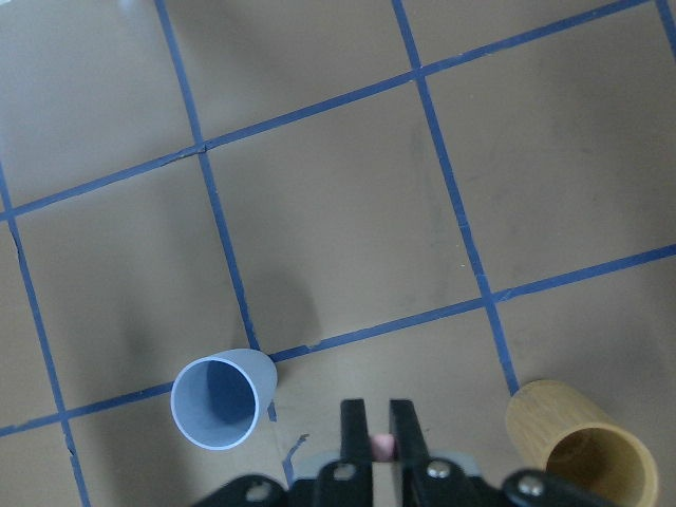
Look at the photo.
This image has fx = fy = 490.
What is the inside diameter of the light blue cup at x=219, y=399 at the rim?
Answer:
7.2 centimeters
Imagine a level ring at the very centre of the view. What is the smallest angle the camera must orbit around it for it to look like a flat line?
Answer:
81 degrees
